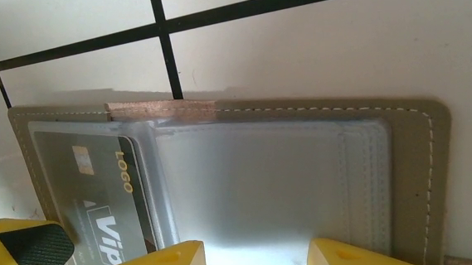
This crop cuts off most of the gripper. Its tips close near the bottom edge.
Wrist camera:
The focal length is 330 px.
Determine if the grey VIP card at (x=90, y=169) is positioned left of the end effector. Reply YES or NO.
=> YES.
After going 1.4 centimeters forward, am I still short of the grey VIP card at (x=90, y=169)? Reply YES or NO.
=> YES.
